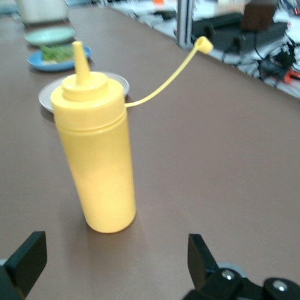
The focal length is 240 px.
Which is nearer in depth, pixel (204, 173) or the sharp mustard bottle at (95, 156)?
the sharp mustard bottle at (95, 156)
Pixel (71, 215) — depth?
29.7 centimetres
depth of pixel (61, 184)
34.0 centimetres
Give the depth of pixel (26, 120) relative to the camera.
48.4 centimetres
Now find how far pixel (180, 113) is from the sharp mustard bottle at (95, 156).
31.6 centimetres
